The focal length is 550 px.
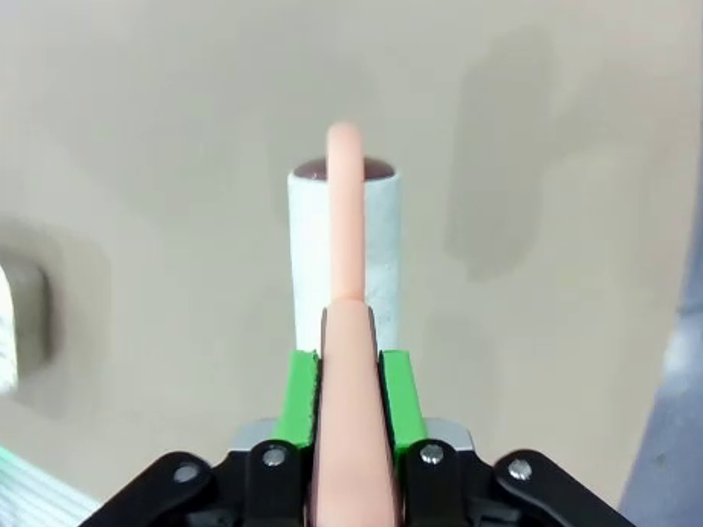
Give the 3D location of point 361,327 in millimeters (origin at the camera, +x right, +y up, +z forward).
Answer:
(3, -17, 149)

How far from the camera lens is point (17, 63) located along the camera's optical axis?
458 mm

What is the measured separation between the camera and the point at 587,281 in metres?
0.33

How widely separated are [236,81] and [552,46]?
0.22m

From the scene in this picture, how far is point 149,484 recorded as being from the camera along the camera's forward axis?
9.5 cm

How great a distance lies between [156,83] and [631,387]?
0.42 m

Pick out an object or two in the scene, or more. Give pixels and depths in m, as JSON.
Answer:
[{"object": "pink lint roller", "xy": [346, 255], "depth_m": 0.166}]

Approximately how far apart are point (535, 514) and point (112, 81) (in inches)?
17.86

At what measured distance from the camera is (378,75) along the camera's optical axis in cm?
35.5

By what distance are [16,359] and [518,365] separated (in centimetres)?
41.9

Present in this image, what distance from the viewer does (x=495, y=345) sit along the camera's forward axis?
0.36 metres

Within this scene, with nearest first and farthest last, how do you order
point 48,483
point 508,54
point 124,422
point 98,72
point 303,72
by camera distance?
point 508,54 → point 303,72 → point 98,72 → point 124,422 → point 48,483

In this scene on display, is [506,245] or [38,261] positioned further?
[38,261]

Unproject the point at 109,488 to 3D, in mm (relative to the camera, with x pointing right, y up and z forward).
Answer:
(-241, -224, 484)

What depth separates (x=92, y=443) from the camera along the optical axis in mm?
482

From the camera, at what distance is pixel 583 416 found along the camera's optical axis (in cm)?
34.4

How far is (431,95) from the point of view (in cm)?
34.6

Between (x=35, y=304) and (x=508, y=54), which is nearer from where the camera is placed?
(x=508, y=54)
